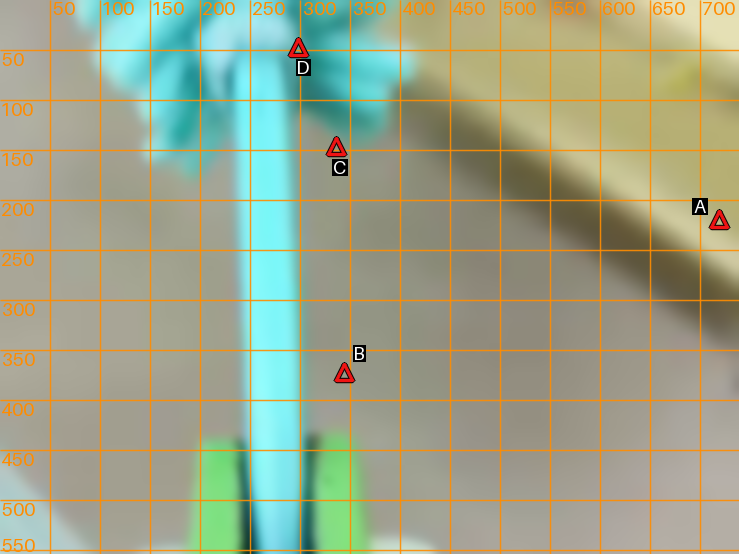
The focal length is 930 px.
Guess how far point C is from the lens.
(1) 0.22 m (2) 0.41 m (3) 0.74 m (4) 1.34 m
(3)
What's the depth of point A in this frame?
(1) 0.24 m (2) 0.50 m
(2)
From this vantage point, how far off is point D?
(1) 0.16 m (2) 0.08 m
(1)
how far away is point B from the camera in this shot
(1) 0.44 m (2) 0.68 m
(2)
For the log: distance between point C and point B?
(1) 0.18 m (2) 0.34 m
(1)
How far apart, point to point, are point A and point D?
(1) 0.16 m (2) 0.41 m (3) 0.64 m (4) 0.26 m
(2)
